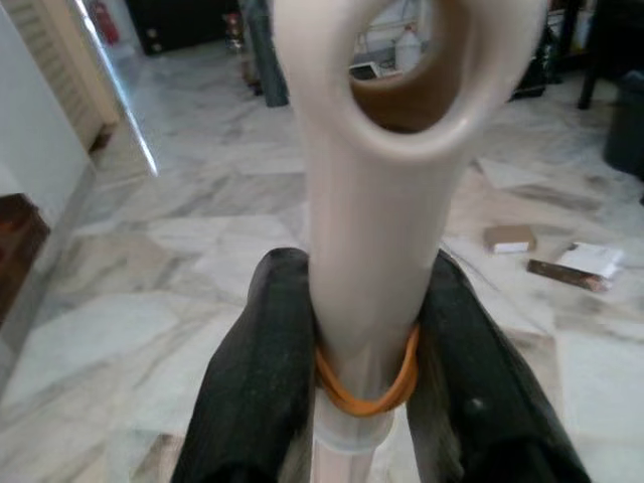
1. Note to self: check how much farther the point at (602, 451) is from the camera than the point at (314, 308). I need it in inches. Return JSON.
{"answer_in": 28.0}
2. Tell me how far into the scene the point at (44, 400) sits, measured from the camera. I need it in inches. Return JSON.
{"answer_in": 39.3}
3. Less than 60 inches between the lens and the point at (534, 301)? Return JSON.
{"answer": true}
